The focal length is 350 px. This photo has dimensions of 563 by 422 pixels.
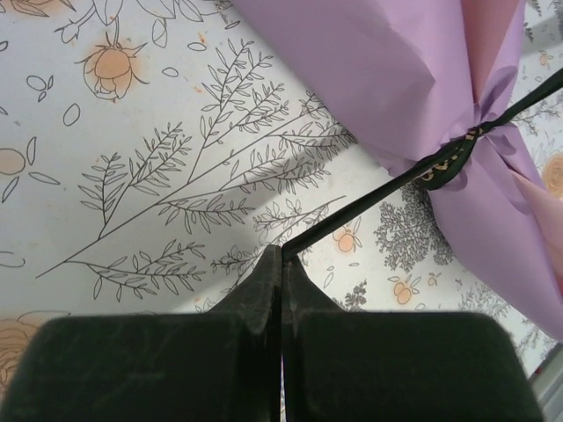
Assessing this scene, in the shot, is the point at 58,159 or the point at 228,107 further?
the point at 228,107

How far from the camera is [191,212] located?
0.146m

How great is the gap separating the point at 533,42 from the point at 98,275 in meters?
0.309

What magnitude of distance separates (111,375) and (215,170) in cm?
12.3

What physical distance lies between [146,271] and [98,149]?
2.02 inches

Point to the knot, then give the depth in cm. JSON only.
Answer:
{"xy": [471, 136], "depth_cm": 16.0}

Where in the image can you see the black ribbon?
[374, 200]

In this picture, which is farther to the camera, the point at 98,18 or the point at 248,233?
the point at 248,233

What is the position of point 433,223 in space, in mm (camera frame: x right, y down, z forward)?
(97, 8, 216)

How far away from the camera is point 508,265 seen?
177 mm

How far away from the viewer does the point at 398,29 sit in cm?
12.1

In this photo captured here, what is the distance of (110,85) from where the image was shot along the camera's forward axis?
127 millimetres

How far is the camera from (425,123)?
140 millimetres

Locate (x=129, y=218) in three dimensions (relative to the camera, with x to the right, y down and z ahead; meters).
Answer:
(-0.059, 0.003, 0.136)

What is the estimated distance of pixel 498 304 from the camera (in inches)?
10.24

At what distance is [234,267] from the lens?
6.23 inches

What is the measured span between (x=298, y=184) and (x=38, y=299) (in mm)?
116

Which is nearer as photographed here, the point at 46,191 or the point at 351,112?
the point at 46,191

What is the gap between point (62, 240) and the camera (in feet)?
0.413
